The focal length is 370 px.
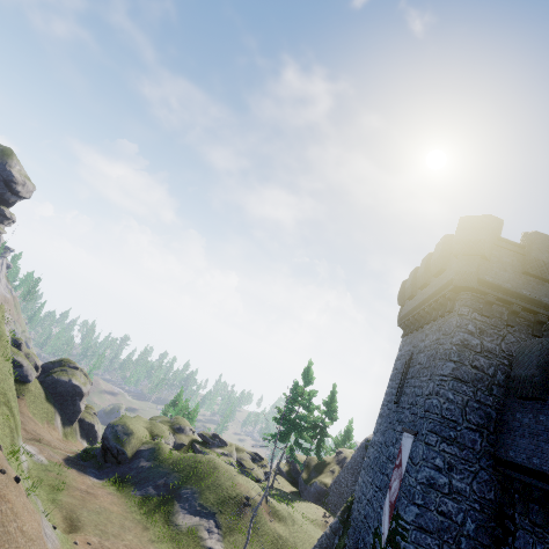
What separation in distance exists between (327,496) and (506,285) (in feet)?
108

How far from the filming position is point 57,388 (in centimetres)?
4242

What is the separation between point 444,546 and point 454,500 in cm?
133

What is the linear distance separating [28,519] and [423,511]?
42.9 feet

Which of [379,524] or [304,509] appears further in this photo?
[304,509]

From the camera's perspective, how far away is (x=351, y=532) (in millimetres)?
18630

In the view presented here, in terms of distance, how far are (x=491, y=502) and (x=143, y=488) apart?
20557mm

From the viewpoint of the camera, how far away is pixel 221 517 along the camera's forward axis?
881 inches

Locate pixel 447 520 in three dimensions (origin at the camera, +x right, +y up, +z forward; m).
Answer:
(5.79, -8.01, 12.58)

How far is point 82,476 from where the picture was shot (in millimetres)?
25975

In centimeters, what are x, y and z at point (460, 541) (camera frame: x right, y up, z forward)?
(611, -854, 1239)

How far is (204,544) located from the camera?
20382 millimetres

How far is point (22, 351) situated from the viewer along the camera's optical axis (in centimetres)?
4028

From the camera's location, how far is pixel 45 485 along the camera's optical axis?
889 inches

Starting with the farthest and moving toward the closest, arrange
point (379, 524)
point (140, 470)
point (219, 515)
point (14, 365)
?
point (14, 365) > point (140, 470) > point (219, 515) > point (379, 524)

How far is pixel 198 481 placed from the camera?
25.2 meters

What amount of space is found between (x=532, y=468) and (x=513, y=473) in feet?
4.00

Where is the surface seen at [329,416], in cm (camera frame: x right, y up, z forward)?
(701, -1681, 4617)

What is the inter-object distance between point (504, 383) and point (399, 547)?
6605 millimetres

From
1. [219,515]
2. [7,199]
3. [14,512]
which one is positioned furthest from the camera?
[7,199]

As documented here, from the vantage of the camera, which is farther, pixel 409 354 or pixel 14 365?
pixel 14 365

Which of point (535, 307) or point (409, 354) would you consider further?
point (409, 354)

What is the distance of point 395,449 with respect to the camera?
54.5 feet
